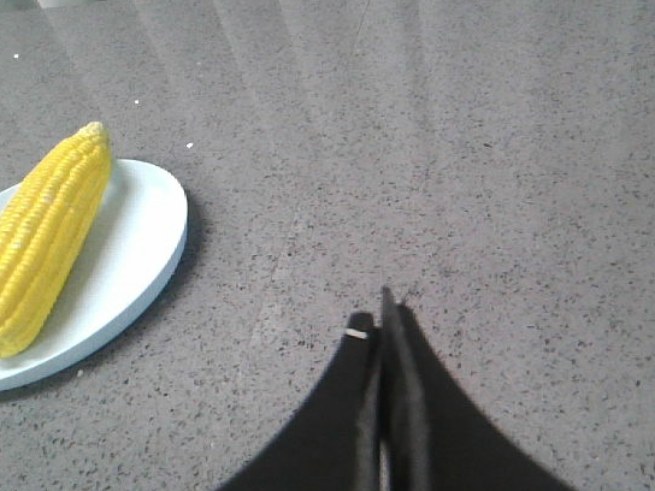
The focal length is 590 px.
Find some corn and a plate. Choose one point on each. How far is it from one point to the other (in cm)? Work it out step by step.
Corn: at (41, 230), depth ≈ 34.4 cm
Plate: at (129, 258), depth ≈ 37.0 cm
Offset in the image plane ≈ 4.4 cm
Depth offset = 37.0 - 34.4 = 2.6 cm
Distance = √(offset in the image plane² + depth offset²) = √(4.4² + 2.6²) = 5.1 cm
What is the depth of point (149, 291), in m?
0.330
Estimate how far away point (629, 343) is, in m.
0.272
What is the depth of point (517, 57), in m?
0.487
